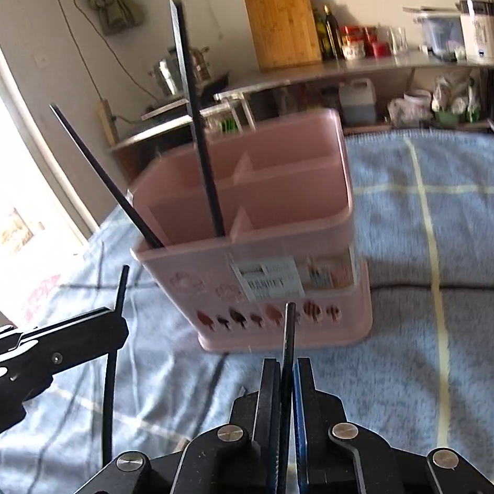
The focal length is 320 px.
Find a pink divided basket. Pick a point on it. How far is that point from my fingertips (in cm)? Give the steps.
Where the fingertips would meet: pixel (285, 376), depth ~ 12.9 cm
Pink divided basket: pixel (283, 183), depth ~ 19.4 cm
Forward = object depth - fingertip depth = 19.4 - 12.9 = 6.5 cm
Right of the fingertips ~ -0.1 cm
Down from the fingertips ~ -10.2 cm
Total distance = sqrt(forward**2 + right**2 + down**2) = sqrt(6.5**2 + (-0.1)**2 + (-10.2)**2) = 12.1 cm
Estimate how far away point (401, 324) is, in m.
0.229
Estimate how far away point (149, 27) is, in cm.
117.5
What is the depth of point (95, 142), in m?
1.218
